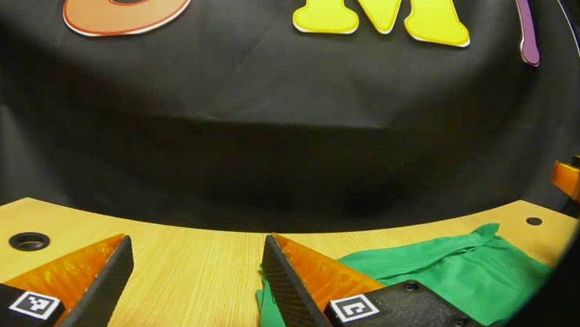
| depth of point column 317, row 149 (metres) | 0.395 |
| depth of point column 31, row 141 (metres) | 0.283 |
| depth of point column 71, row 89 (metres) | 0.278 |
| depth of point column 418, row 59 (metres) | 0.384 |
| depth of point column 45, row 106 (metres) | 0.276 |
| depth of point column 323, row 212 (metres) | 0.427 |
